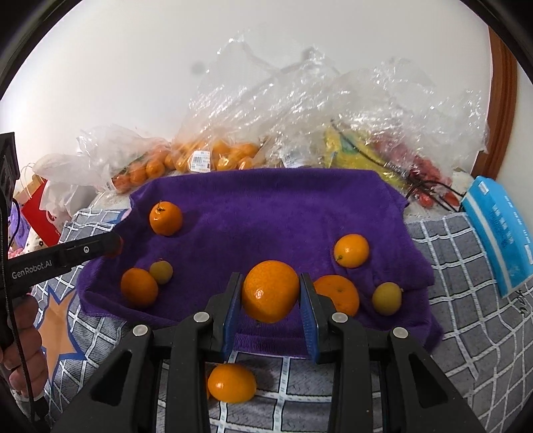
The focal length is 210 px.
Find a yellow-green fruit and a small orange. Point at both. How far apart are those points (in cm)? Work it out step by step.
Yellow-green fruit: at (387, 293), depth: about 13.9 cm
Small orange: at (352, 250), depth: about 17.0 cm
Offset across the image: about 4.0 cm
Depth offset = 17.0 - 13.9 = 3.1 cm
Distance = sqrt(offset across the image^2 + depth offset^2) = sqrt(4.0^2 + 3.1^2) = 5.1 cm
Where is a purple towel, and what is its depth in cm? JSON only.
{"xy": [250, 217], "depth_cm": 24.8}
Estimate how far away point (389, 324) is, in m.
0.136
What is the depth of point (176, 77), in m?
0.291
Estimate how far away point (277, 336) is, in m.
0.148
